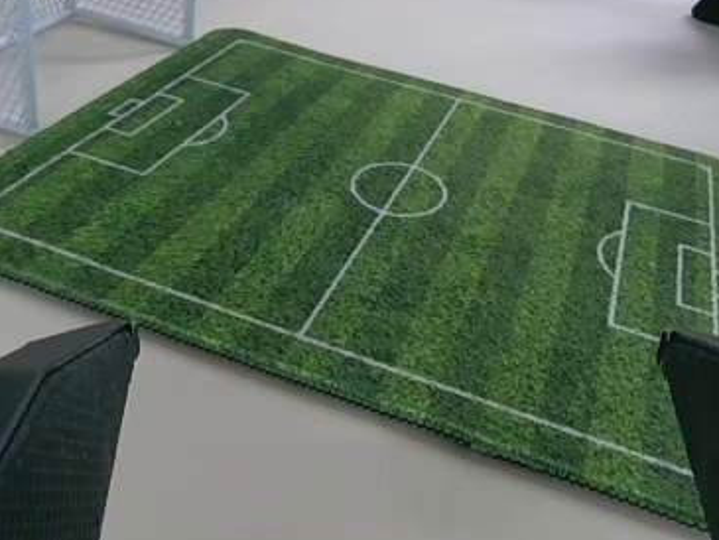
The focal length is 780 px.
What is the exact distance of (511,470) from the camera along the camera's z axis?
0.17 m

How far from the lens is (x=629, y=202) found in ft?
0.90

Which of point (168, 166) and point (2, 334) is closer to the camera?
point (2, 334)

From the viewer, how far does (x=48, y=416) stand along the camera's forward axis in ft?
0.23

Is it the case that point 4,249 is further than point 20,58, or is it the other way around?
point 20,58

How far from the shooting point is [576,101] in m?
0.34

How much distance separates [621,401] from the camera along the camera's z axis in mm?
192

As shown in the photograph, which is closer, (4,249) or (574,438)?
(574,438)

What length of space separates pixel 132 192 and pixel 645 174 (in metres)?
0.18

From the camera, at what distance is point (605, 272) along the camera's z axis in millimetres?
238

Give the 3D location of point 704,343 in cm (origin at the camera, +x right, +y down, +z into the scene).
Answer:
(3.9, 0.8, 8.8)

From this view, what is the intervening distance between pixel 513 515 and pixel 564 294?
0.270 ft

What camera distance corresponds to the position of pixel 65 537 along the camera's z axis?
0.07 m

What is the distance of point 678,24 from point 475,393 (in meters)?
0.35

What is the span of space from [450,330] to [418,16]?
0.25 meters

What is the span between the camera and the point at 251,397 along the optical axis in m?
0.18

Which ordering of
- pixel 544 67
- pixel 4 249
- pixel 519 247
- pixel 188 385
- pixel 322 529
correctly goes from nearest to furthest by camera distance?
pixel 322 529 → pixel 188 385 → pixel 4 249 → pixel 519 247 → pixel 544 67

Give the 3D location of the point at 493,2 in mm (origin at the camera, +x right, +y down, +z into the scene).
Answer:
(75, -150, 444)

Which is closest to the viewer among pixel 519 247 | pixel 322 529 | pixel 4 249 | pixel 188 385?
pixel 322 529

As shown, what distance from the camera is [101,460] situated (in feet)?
0.29

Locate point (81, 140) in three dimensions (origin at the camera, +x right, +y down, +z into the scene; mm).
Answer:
(-94, -43, 261)

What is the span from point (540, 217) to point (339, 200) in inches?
2.62
